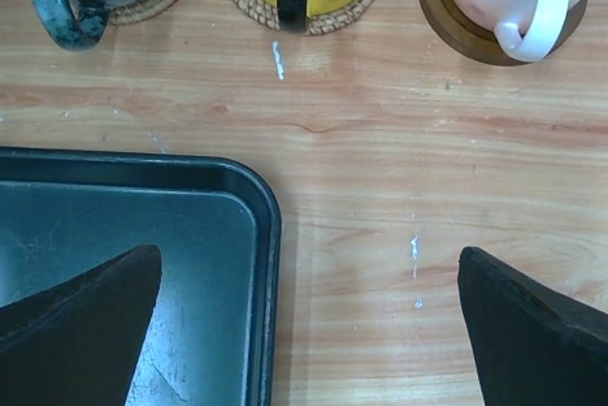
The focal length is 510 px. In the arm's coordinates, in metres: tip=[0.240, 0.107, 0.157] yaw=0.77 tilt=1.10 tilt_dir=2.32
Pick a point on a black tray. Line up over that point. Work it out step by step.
Black tray: at (11, 220)
Going straight down, the gripper lands at: (309, 286)
Offset right in the picture ≈ -0.173 m
Offset up in the picture ≈ 0.037 m
Picture right, in the arm's axes = (cos(yaw), sin(yaw)) = (cos(0.77), sin(0.77)) = (0.718, 0.696)
Picture up, in the arm's axes = (-sin(yaw), cos(yaw)) = (-0.696, 0.718)
Move = offset right × picture right + offset up × picture up = -0.173 × (0.718, 0.696) + 0.037 × (-0.696, 0.718) = (-0.150, -0.094) m
Goal = tip + move = (0.240, 0.107) + (-0.150, -0.094) = (0.090, 0.013) m
Distance to move = √((-0.150)² + (-0.094)²) = 0.177 m
Lined up before the move (within 0.02 m)? 0.177 ≥ 0.02, so no
